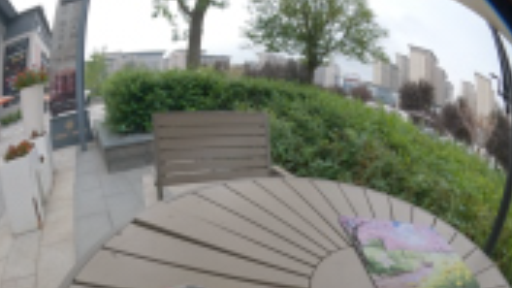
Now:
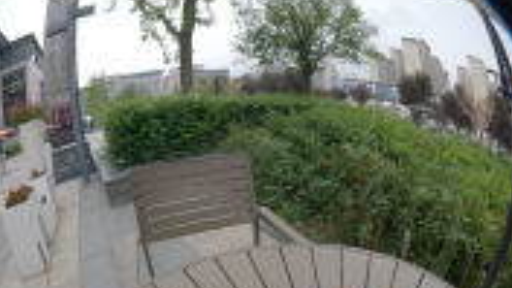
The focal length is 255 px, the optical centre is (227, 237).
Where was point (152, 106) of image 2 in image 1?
[160, 77]
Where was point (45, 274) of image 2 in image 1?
[37, 231]
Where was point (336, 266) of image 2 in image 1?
[363, 199]
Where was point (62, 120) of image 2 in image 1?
[65, 87]
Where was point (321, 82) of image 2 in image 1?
[322, 79]
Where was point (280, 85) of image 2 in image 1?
[282, 76]
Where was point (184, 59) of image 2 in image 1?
[193, 39]
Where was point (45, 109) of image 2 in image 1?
[48, 75]
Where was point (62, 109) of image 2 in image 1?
[66, 76]
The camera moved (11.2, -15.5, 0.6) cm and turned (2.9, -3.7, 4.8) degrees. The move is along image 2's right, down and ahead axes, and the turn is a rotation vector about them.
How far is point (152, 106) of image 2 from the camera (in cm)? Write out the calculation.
Match in image 1: (160, 77)
Lens distortion: too large to triangulate
Estimated depth ≈ 288.2 cm
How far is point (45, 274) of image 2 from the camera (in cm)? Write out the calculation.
Match in image 1: (37, 231)
Lens distortion: too large to triangulate
Estimated depth ≈ 180.8 cm
